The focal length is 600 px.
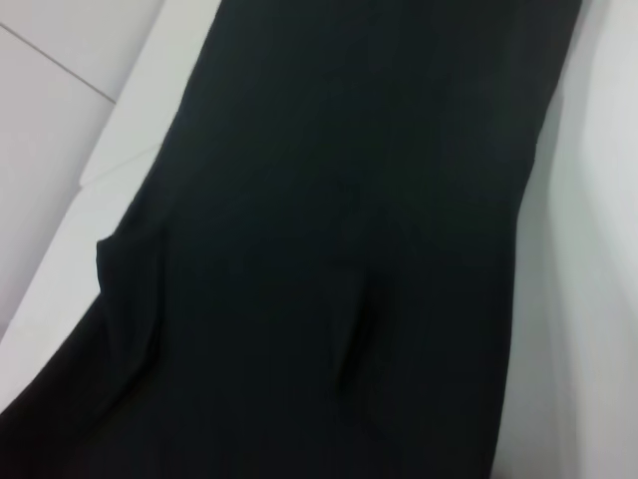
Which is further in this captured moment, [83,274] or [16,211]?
[16,211]

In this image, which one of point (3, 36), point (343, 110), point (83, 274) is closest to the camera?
point (343, 110)

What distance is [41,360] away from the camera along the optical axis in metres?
0.656

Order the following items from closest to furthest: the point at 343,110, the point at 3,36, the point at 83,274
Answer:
the point at 343,110
the point at 83,274
the point at 3,36

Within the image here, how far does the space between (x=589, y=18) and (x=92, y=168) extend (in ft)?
2.468

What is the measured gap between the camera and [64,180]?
3.117ft

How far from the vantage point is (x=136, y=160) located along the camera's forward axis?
30.20 inches

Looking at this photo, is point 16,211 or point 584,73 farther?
point 16,211

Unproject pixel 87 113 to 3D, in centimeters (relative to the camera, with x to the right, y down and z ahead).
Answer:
(-38.2, -20.7, 98.1)

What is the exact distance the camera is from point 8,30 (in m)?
0.903

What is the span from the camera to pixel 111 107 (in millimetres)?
1008

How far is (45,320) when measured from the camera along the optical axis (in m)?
0.714

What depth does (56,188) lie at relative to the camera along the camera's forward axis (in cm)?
94.1

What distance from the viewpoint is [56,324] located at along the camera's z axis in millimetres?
681

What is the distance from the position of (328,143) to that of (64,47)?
70.3cm

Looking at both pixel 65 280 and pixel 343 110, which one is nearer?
pixel 343 110

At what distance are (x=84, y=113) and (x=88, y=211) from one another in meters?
0.243

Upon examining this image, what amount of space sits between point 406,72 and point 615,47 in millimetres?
147

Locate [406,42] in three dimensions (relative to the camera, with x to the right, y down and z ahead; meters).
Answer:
(0.058, -0.143, 0.435)

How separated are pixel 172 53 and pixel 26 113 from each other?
245 mm

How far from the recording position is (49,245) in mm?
930

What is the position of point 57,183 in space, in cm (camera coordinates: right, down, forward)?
(-41.3, -9.1, 94.2)

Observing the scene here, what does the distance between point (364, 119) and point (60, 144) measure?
68.5cm
